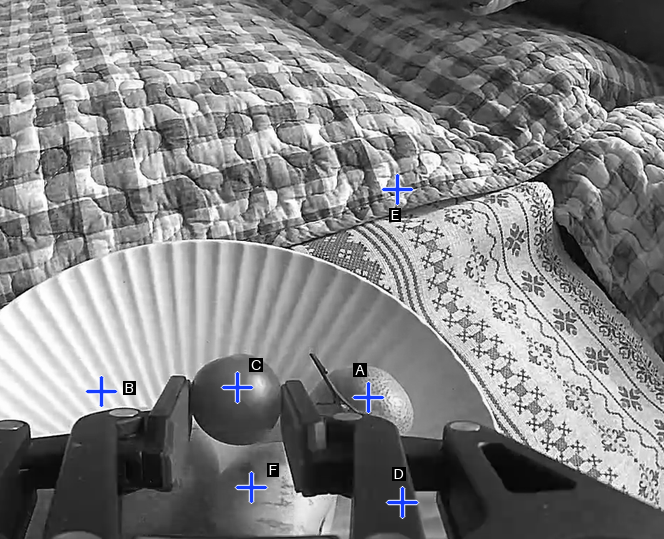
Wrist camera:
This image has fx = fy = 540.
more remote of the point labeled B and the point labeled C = The point labeled B.
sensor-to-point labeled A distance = 7 inches.
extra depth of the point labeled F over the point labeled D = 3 inches.
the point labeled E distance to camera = 11 inches.
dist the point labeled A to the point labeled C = 2 inches.
